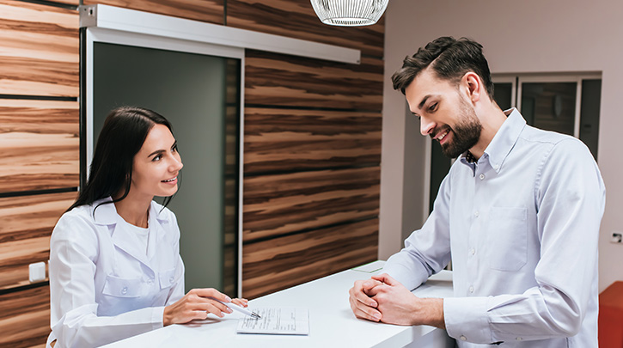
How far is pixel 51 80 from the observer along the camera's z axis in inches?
110

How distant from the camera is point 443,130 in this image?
68.7 inches

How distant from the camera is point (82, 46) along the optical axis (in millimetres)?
2889

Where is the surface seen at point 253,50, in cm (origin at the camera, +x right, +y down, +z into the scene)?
(-39, -85, 384)

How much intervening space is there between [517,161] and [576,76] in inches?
121

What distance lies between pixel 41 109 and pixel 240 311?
174 centimetres

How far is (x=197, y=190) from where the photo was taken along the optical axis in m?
3.58

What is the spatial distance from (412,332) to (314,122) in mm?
2931

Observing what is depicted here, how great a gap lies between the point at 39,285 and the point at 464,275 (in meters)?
2.17

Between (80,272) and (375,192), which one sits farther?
(375,192)

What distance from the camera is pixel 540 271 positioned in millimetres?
1517

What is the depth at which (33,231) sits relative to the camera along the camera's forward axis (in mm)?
2799

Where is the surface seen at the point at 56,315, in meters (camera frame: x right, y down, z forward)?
(-0.84, 0.47, 1.85)

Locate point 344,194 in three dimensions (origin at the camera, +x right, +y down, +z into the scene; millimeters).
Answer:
(282, 178, 4848)

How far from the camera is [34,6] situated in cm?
271

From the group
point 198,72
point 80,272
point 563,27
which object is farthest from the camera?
point 563,27

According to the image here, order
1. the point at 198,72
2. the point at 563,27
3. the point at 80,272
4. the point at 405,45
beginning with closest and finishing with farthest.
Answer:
the point at 80,272 < the point at 198,72 < the point at 563,27 < the point at 405,45

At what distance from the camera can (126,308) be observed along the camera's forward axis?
201 cm

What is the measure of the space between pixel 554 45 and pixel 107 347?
3954 millimetres

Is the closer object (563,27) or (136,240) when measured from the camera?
(136,240)

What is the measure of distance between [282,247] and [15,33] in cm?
234

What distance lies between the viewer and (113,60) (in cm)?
303

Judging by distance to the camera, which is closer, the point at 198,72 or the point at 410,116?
the point at 198,72
